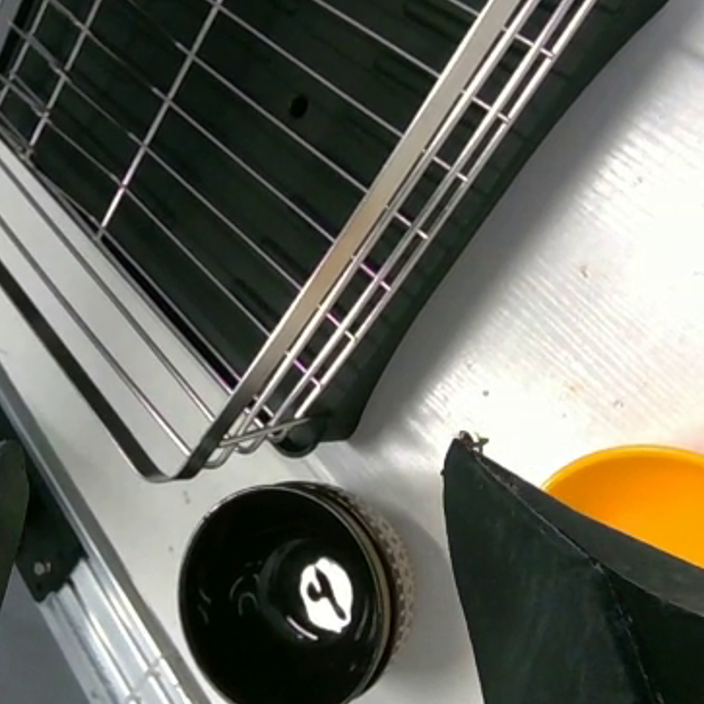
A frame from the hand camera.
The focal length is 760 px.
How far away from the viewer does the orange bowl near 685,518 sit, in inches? roughly 12.1 inches
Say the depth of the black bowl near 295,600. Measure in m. roughly 0.420 metres
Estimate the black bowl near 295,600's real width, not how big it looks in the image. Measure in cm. roughly 11.4 centimetres
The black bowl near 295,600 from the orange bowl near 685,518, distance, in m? roughly 0.201 metres
